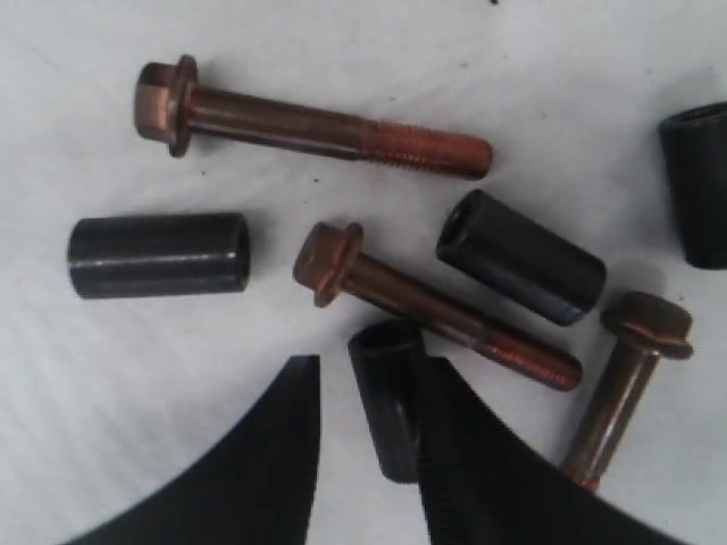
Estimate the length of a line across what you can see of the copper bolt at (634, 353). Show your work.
Physical size ≈ 4.1 cm
Opposite edges: (574, 439), (670, 303)
Size in pixels = √((670 - 574)² + (439 - 303)²) = 166 px
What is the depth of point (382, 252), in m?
0.14
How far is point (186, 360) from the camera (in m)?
0.14
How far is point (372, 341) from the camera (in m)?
0.13
